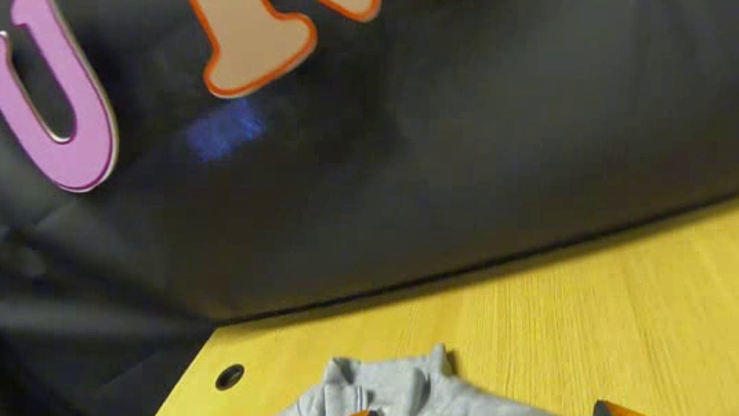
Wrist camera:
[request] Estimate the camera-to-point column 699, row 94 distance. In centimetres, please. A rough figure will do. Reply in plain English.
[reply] Maybe 27 cm.
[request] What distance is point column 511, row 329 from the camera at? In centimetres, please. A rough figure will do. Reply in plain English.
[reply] Around 39 cm.
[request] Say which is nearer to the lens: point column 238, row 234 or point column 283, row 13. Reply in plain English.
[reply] Going with point column 283, row 13.
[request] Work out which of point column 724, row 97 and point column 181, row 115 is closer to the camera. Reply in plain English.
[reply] It's point column 724, row 97.
